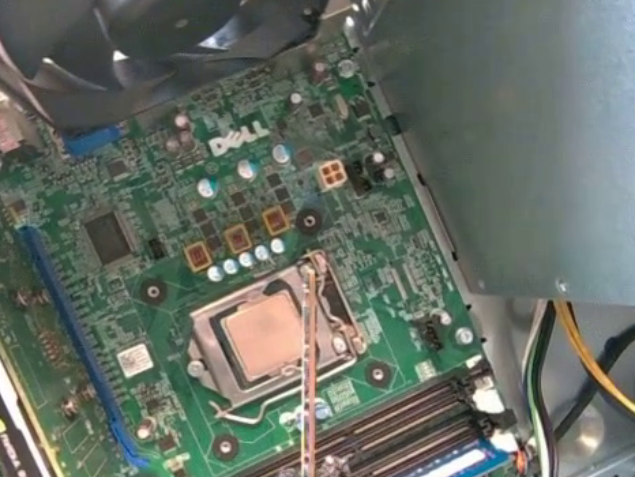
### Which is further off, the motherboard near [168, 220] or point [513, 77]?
The motherboard near [168, 220].

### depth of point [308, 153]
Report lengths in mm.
241 millimeters.

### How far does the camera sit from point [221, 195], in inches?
9.4 inches.

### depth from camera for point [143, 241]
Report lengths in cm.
23.0 centimeters.

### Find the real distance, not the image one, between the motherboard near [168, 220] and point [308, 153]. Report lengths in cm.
6.8 centimeters.

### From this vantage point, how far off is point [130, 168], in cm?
23.2 centimeters.

